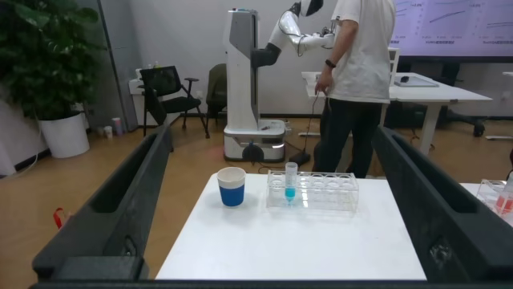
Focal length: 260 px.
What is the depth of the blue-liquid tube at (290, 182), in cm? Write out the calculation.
Actual size ≈ 10.6 cm
Edge pixels: (290, 201), (291, 162)
Size in pixels = √((291 − 290)² + (201 − 162)²) = 39 px
Distance from the camera = focal length × actual size / size in pixels = 260 × 10.6 / 39 = 70.7 cm
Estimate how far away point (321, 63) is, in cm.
341.1
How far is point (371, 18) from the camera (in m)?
1.32
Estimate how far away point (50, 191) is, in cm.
208.4
